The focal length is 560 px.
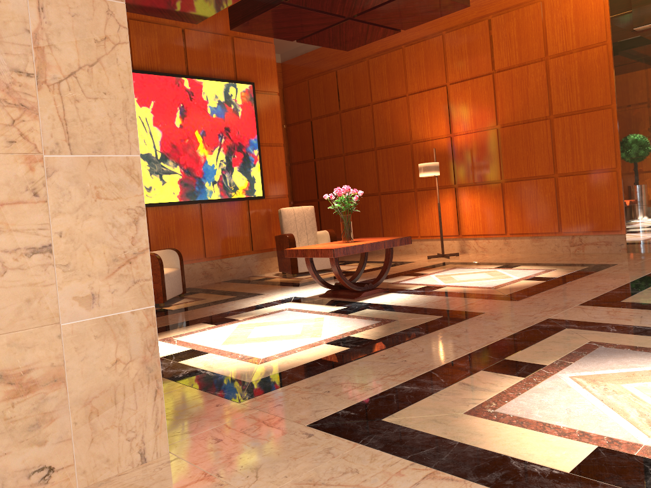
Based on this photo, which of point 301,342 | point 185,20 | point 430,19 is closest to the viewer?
point 301,342

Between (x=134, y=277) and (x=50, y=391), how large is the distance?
48cm

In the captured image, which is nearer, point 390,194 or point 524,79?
point 524,79

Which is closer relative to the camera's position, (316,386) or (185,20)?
(316,386)

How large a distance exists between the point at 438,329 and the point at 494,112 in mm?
5218

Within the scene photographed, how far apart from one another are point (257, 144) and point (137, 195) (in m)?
6.28

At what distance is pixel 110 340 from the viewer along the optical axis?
211 cm

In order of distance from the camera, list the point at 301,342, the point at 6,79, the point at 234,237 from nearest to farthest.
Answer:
the point at 6,79 → the point at 301,342 → the point at 234,237

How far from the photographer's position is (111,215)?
6.98 feet

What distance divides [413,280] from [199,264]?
9.97ft

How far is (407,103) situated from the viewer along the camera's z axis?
9.43 m

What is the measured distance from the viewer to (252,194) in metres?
8.28

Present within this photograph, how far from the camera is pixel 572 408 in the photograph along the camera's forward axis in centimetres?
234

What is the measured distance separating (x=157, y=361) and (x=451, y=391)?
1367 millimetres

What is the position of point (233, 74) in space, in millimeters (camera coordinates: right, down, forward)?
(-1341, -2144, 8222)

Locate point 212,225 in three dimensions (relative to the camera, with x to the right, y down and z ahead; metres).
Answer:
(-1.58, 0.05, 7.86)

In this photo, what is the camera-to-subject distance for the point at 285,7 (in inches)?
258

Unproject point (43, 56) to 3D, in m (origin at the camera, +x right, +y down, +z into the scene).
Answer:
(-0.99, -0.58, 1.99)

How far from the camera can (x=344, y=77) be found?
34.1 feet

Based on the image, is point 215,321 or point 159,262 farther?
point 159,262

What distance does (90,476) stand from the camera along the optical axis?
2036 millimetres

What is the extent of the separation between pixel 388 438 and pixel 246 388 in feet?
3.38

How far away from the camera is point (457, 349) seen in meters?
3.39
